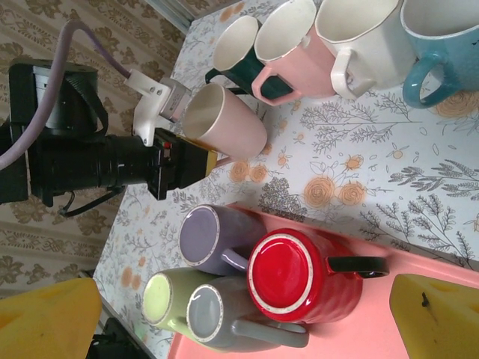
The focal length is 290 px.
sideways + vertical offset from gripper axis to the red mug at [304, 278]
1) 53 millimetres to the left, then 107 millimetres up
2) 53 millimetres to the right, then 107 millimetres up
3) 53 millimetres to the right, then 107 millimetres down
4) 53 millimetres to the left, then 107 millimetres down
3)
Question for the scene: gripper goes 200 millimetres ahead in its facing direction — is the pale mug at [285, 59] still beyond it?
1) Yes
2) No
1)
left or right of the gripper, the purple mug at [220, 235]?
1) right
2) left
2)
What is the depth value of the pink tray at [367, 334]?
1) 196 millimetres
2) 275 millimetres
2)
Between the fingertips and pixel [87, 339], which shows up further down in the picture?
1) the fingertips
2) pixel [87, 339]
2)
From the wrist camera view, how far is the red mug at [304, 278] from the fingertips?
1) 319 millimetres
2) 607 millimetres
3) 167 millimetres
3)
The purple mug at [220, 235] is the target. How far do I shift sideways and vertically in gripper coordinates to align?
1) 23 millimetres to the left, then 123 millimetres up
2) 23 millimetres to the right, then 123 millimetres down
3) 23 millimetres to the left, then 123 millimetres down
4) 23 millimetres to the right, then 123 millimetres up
3)
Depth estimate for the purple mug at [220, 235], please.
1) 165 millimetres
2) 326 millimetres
2)
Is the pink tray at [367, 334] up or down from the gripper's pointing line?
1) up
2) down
2)
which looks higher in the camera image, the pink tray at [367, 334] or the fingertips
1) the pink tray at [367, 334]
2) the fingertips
2)
